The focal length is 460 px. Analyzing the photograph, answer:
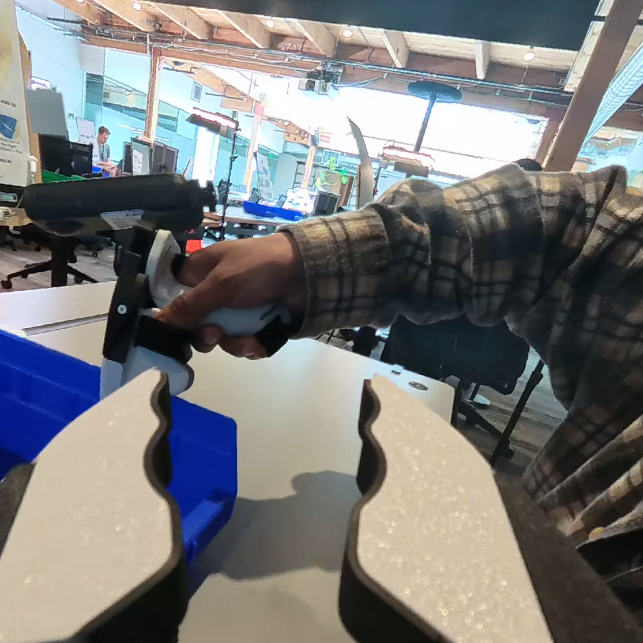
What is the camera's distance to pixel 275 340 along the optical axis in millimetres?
351

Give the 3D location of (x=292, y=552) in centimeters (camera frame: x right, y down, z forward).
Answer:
(-2.3, 18.2, 33.6)

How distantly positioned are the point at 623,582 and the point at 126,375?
0.351 m

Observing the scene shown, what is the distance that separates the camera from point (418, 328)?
7.515 ft

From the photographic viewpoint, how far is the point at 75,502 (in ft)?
0.238

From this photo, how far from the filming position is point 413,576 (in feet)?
0.217

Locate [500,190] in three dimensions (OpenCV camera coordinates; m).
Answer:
(0.127, -0.089, 0.384)

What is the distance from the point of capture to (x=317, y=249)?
326 millimetres

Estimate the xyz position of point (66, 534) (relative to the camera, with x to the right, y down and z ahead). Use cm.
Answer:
(-4.1, 3.4, 6.6)

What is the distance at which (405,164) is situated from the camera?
303.3cm

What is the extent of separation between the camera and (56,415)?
0.343 m

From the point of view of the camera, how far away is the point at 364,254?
0.334 meters

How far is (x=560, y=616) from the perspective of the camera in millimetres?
63
